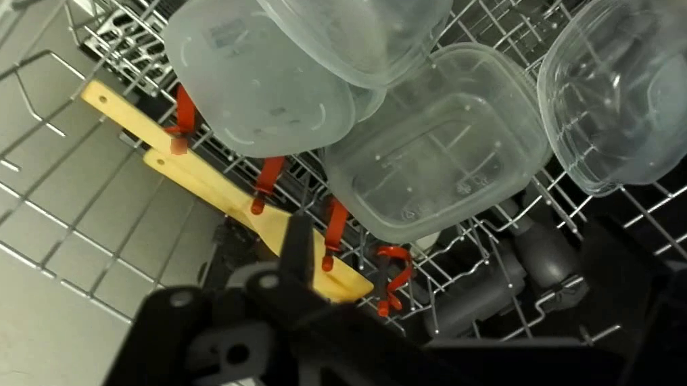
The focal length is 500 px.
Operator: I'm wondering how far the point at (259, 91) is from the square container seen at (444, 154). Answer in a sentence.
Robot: The vector from the square container seen at (444, 154) to the point at (259, 91) has a length of 160 mm.
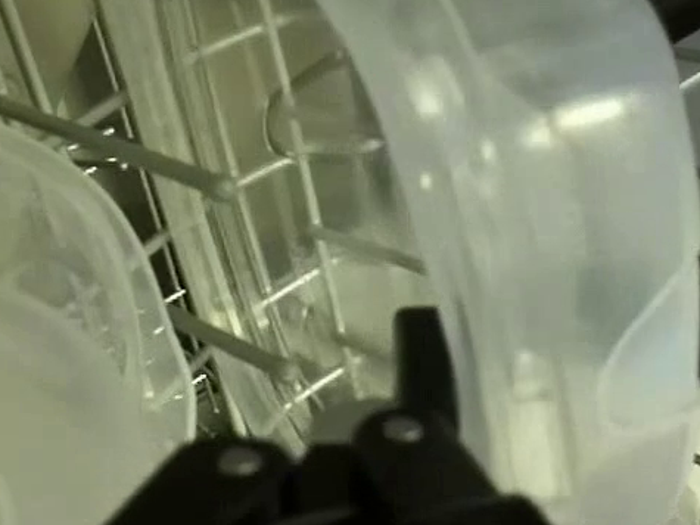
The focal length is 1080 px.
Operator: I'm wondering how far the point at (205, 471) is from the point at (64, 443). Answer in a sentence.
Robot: The vector from the point at (64, 443) to the point at (205, 471) has a length of 51 mm.
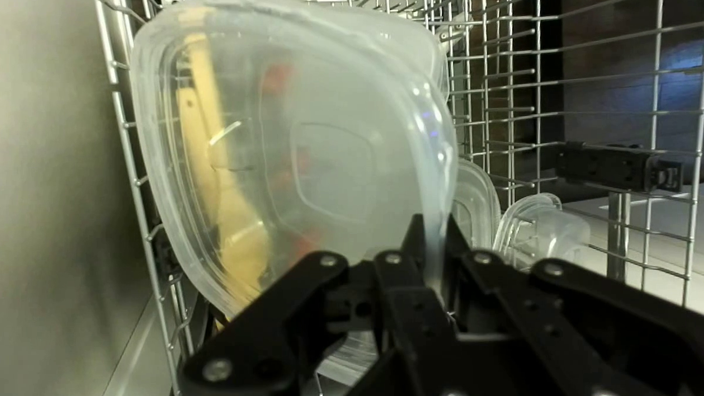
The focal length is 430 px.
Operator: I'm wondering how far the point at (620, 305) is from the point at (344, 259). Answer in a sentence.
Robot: The vector from the point at (344, 259) to the point at (620, 305) has a length of 70 mm.
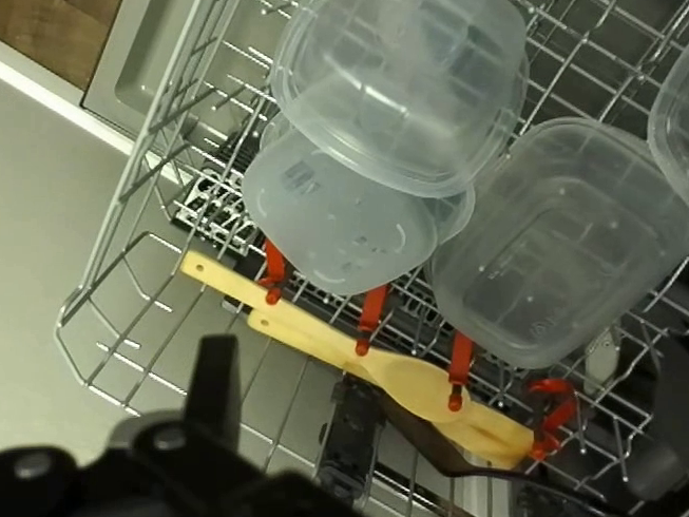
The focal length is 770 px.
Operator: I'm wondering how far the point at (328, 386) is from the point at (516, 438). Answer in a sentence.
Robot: The vector from the point at (516, 438) to the point at (328, 386) has a length of 185 mm.
